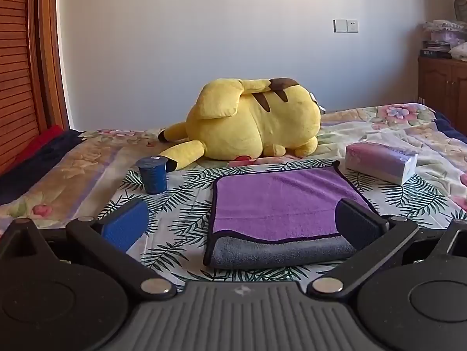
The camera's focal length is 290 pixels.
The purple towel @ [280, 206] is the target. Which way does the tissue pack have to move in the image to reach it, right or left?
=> left
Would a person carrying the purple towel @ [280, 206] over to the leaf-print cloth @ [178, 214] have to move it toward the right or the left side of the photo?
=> left
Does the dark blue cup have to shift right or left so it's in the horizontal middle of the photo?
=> right
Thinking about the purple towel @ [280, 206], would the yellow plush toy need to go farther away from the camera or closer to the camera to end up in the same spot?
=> closer
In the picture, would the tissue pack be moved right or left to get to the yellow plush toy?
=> left
